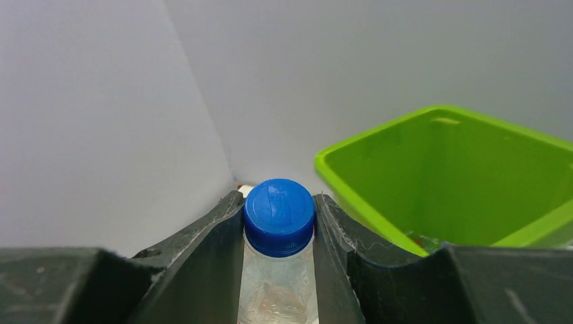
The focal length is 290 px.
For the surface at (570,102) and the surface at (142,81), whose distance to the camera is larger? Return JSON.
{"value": "surface at (142,81)"}
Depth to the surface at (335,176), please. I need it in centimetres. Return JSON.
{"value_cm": 44.6}
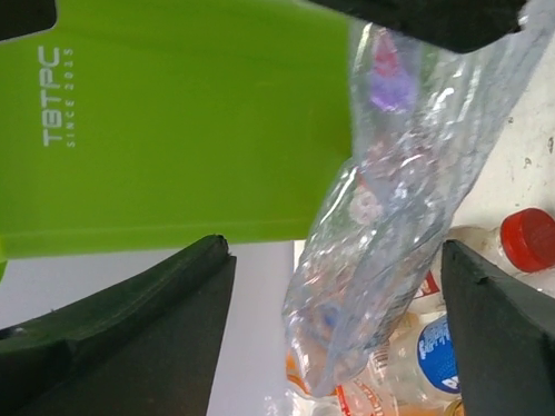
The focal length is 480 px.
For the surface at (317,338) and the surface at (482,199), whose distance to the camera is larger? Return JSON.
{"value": "surface at (482,199)"}
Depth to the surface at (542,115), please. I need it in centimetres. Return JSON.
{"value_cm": 31.0}
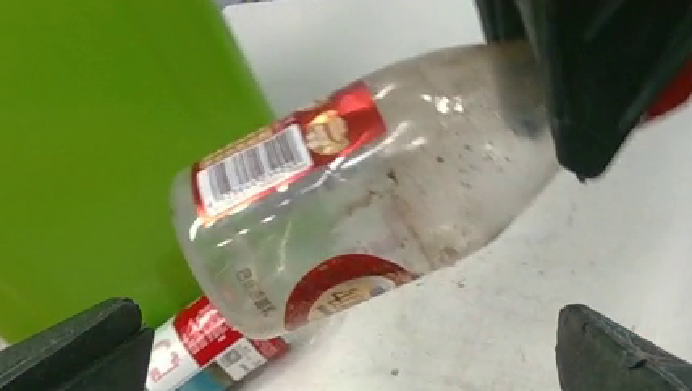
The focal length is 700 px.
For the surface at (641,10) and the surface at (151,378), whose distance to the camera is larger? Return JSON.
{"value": "surface at (151,378)"}
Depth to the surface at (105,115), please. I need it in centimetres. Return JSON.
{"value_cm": 40.6}
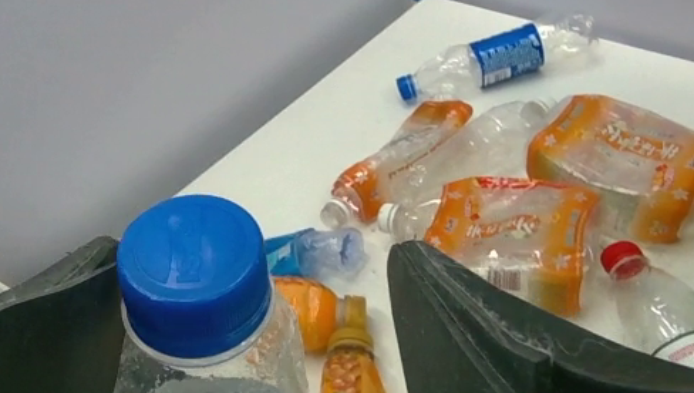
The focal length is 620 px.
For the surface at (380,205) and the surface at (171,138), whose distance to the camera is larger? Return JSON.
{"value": "surface at (171,138)"}
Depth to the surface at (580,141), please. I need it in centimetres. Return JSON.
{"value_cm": 60.2}
